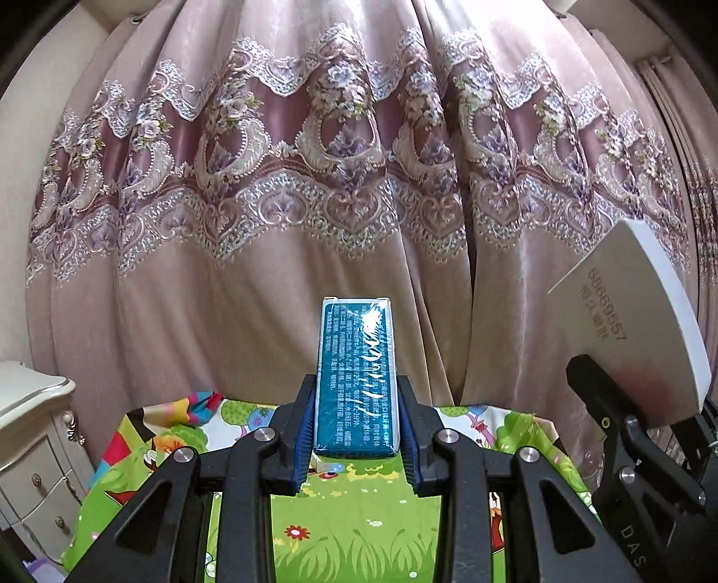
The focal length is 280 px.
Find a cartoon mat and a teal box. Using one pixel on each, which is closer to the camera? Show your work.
Cartoon mat: pixel (359, 515), depth ≈ 36.7 cm
Teal box: pixel (357, 376), depth ≈ 10.3 cm
Depths: 10.3 < 36.7
Answer: teal box
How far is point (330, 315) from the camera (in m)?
0.12
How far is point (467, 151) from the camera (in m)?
0.51
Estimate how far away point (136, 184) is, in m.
0.46
